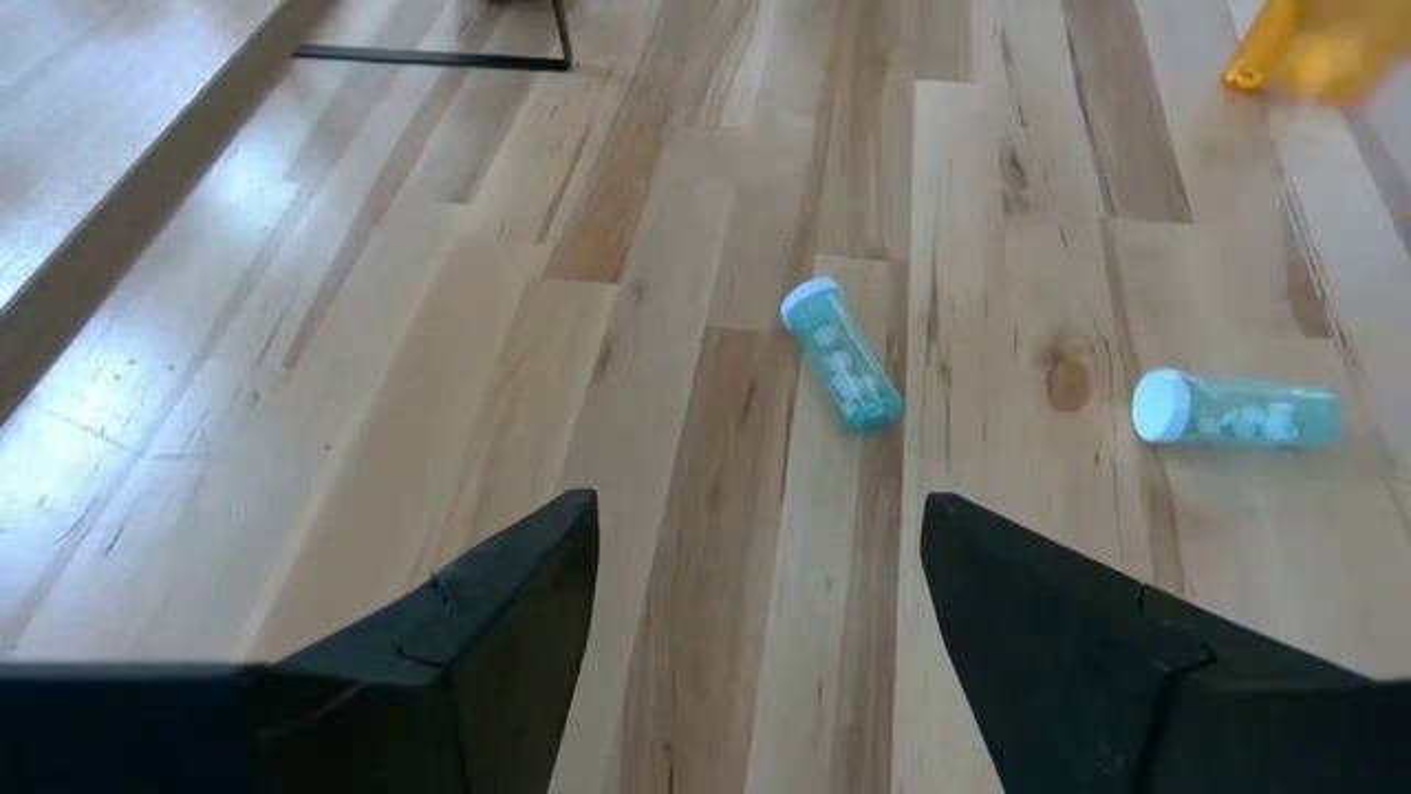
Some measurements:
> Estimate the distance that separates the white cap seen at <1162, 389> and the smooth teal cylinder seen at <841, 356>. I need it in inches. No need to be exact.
Approx. 5 inches
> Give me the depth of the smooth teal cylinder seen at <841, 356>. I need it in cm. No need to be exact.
Approx. 29 centimetres
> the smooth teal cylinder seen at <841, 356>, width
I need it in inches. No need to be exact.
Approx. 1 inch
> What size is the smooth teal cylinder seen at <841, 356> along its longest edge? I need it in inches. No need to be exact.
Approx. 3 inches
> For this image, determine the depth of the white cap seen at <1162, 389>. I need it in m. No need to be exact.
Approx. 0.27 metres
